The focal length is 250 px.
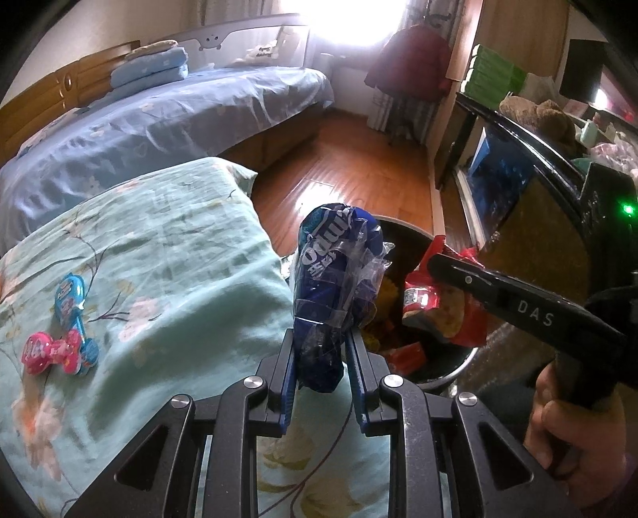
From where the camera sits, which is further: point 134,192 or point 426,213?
point 426,213

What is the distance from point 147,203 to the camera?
220 millimetres

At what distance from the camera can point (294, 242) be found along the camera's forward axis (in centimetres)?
88.8

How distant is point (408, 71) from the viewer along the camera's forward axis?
128.5 cm

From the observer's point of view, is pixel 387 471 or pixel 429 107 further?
pixel 429 107

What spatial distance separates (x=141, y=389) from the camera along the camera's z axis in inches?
4.43

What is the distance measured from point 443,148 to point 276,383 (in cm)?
143.1

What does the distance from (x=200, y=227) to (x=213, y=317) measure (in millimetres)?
101

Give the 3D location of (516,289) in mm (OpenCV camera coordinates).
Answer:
(89, 7, 88)

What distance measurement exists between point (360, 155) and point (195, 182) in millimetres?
1456

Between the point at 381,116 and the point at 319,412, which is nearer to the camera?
the point at 319,412

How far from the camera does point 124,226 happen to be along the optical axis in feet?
0.64

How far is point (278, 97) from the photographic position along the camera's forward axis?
0.84 m

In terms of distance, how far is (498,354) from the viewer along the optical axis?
441mm

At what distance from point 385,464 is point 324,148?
164.5 cm

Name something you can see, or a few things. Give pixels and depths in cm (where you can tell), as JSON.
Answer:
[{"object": "blue snack wrapper", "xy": [331, 286], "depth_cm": 11.0}, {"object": "blue candy wrapper", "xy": [69, 294]}, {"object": "pink candy wrapper", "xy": [52, 350]}, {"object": "floral quilt", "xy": [168, 255], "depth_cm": 18.2}]

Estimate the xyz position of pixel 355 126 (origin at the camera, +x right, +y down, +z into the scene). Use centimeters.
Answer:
(28.1, -130.0, 188.9)

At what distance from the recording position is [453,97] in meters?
1.07
